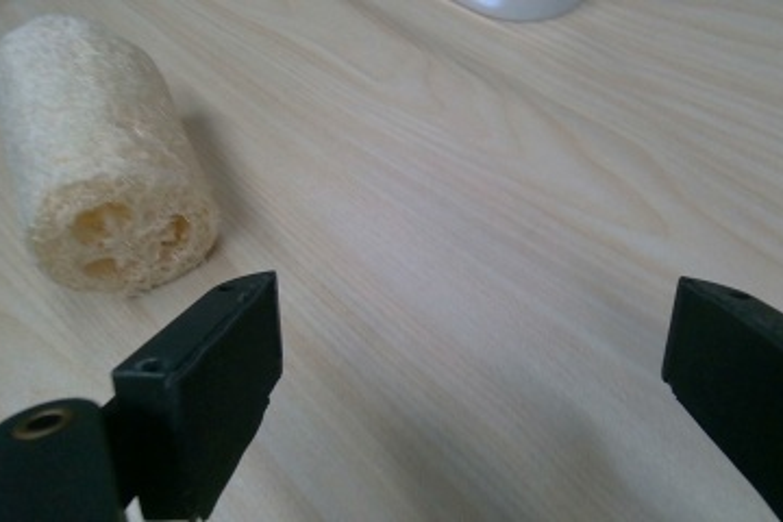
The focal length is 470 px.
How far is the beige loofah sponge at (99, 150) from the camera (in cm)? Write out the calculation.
Actual size ≈ 4.8 cm
Edge pixels: (18, 184), (177, 118)
Size in the image = √((177 − 18)² + (184 − 118)²) = 172 px
Depth = focal length × actual size / size in the image = 470 × 4.8 / 172 = 13.1 cm
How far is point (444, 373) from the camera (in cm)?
13.4
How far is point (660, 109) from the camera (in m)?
0.183
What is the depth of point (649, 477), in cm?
11.8
